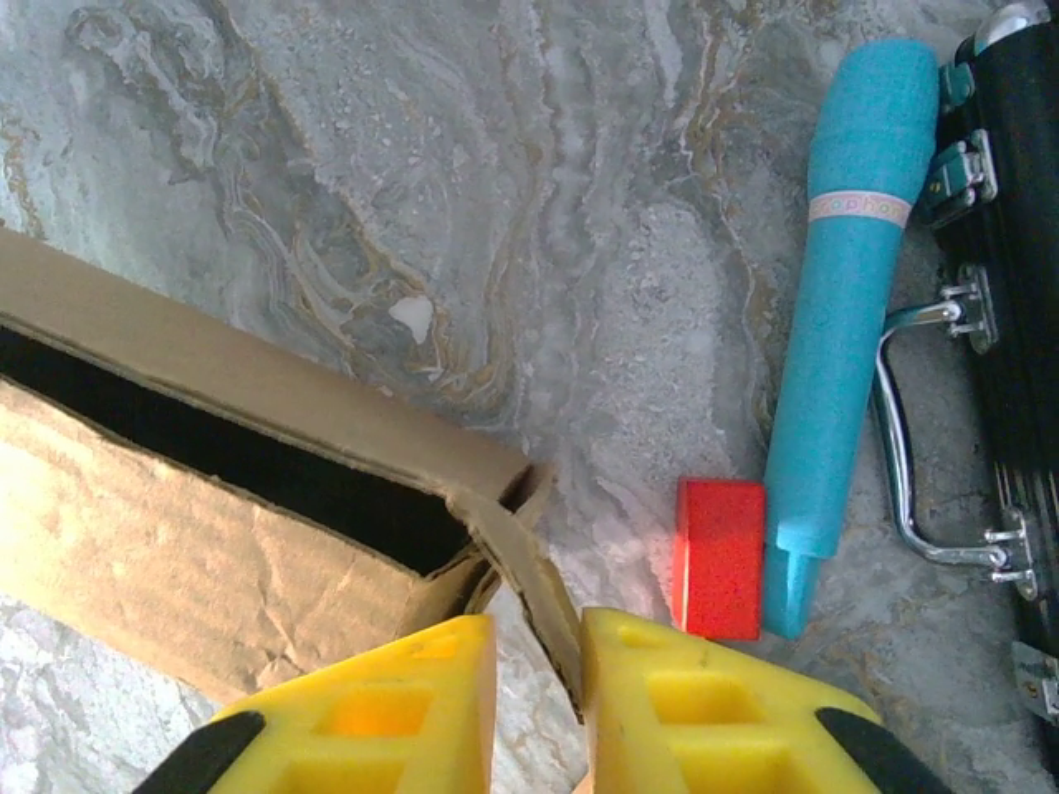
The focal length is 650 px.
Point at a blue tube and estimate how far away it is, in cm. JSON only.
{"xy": [872, 141], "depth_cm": 24.2}
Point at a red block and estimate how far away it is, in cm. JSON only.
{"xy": [718, 558], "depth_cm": 24.8}
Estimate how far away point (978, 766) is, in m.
0.266
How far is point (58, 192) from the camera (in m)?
0.307
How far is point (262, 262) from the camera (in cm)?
29.8
